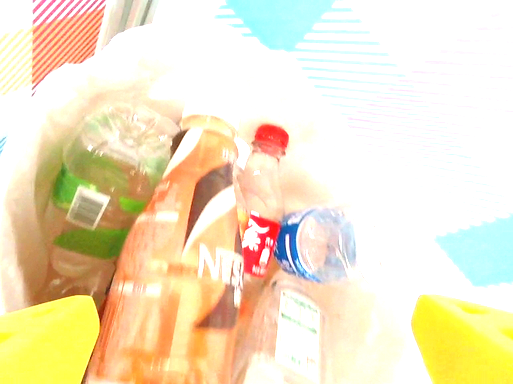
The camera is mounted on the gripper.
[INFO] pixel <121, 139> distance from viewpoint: 172 mm
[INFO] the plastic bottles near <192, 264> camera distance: 127 mm
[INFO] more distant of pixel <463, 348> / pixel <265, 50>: pixel <265, 50>
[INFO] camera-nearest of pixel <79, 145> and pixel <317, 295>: pixel <79, 145>
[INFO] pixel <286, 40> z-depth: 313 mm
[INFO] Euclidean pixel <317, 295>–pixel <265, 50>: 208 mm
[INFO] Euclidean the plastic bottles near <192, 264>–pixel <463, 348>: 91 mm
